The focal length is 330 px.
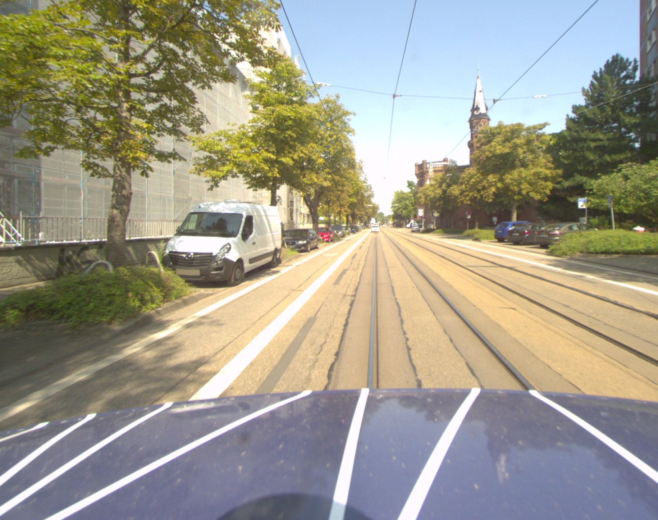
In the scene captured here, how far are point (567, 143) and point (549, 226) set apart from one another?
3100 centimetres

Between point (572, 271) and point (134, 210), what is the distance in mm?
25616

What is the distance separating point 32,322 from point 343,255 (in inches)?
517

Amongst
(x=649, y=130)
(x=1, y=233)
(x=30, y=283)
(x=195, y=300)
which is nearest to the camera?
(x=195, y=300)

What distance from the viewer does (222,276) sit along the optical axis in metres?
9.08

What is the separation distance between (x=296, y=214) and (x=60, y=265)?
4520 cm

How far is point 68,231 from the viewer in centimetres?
2094

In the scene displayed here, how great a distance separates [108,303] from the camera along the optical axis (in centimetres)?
618

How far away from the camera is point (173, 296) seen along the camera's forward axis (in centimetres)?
743

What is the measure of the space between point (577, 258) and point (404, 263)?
24.7ft

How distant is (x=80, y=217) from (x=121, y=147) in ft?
53.4

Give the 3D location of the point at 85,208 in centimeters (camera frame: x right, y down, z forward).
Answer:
(-1476, -333, 2181)

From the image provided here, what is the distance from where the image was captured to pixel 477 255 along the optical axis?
17.8 meters

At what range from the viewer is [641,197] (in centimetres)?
1720

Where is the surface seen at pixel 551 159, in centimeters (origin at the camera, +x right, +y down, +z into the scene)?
(1944, -866, 2566)

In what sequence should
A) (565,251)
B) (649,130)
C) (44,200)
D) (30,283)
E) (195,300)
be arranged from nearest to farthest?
1. (195,300)
2. (30,283)
3. (565,251)
4. (44,200)
5. (649,130)

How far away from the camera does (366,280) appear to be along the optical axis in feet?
35.6

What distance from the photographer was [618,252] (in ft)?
41.1

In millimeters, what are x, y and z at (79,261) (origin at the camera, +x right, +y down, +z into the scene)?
(-7404, -40, 10878)

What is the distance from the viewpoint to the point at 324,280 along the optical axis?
10.2 meters

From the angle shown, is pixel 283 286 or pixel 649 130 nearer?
pixel 283 286

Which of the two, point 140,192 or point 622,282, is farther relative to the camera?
point 140,192

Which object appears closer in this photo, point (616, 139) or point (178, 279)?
point (178, 279)
